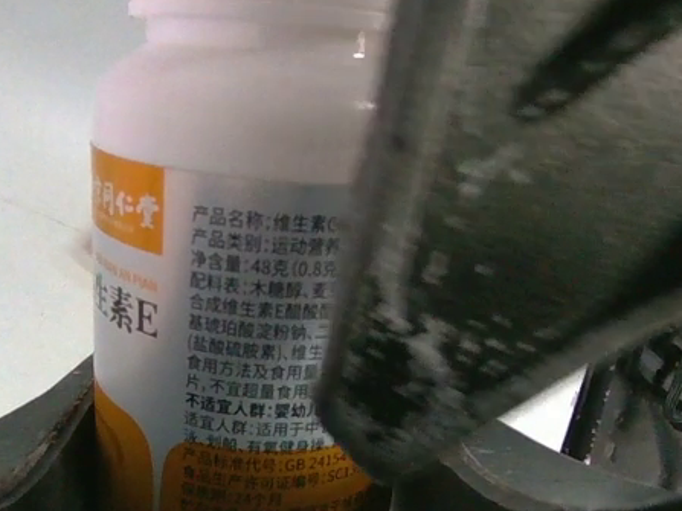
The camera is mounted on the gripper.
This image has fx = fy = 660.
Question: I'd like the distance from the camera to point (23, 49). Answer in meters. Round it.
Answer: 0.43

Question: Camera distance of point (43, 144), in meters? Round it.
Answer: 0.40

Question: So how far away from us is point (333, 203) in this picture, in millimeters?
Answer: 79

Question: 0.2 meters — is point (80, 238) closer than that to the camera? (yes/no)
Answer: No.

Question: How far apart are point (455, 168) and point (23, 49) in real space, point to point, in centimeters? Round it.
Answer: 46

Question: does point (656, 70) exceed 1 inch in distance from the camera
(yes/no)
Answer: Yes.

